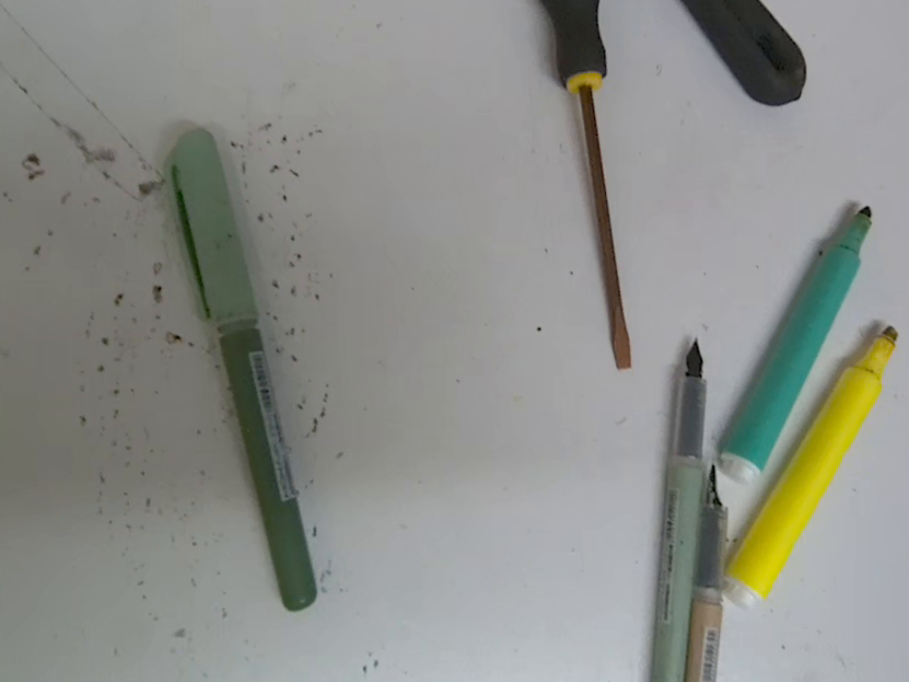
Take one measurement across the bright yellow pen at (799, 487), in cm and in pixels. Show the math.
Real span ≈ 12.0 cm
Endpoints: (734, 604), (890, 328)
Span in the image = √((890 − 734)² + (604 − 328)²) = 317 px
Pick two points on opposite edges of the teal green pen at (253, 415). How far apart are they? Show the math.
Real span ≈ 13.7 cm
Endpoints: (187, 132), (299, 608)
Span in the image = √((299 − 187)² + (608 − 132)²) = 489 px
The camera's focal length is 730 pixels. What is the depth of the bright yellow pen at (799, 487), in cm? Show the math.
Depth = focal length × real span ÷ span in the image = 730 × 12.0 ÷ 317 = 27.6 cm
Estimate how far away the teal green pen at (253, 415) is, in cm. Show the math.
Depth = focal length × real span ÷ span in the image = 730 × 13.7 ÷ 489 = 20.5 cm
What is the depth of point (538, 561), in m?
0.245
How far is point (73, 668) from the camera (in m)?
0.202
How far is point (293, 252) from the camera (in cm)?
23.6
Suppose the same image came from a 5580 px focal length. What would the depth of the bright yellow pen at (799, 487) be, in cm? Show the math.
Depth = focal length × real span ÷ span in the image = 5580 × 12.0 ÷ 317 = 211.2 cm
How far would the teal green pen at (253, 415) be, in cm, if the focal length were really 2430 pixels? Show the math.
Depth = focal length × real span ÷ span in the image = 2430 × 13.7 ÷ 489 = 68.1 cm
